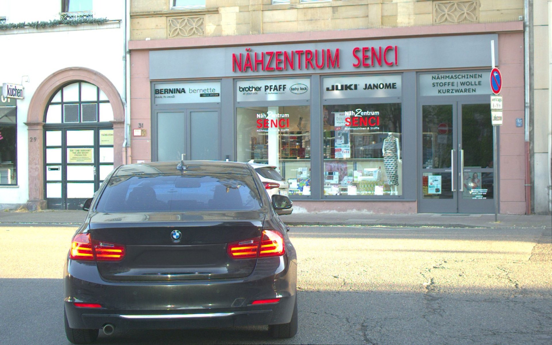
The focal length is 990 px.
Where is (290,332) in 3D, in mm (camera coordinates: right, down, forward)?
(118, 1176, 7131)

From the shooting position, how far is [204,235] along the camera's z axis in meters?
6.82

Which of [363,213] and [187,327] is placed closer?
[187,327]

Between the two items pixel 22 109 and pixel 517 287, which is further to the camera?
pixel 22 109

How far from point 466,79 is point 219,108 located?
21.6 ft

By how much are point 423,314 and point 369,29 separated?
16.7 meters

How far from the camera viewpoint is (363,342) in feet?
25.5

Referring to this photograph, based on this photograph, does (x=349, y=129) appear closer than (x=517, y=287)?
No

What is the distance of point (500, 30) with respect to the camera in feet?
77.5

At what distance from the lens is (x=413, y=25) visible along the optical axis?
2453 centimetres

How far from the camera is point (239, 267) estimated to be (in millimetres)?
6839

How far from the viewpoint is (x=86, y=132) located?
27822 millimetres

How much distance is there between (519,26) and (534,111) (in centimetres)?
203

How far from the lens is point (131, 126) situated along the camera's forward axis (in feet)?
88.8

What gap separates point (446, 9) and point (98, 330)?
1904cm

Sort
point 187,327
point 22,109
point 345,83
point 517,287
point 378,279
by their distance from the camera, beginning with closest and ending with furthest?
point 187,327 → point 517,287 → point 378,279 → point 345,83 → point 22,109

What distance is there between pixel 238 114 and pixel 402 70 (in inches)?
177

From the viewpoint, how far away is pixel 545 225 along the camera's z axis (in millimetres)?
21275

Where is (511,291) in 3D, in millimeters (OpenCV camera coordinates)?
(2468, 1263, 10271)

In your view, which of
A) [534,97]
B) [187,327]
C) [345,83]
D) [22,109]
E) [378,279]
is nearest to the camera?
[187,327]

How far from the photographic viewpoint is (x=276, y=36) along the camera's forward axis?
2548cm

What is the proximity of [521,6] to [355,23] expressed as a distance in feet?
13.4

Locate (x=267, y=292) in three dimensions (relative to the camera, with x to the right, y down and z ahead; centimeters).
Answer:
(-4, 85, 684)
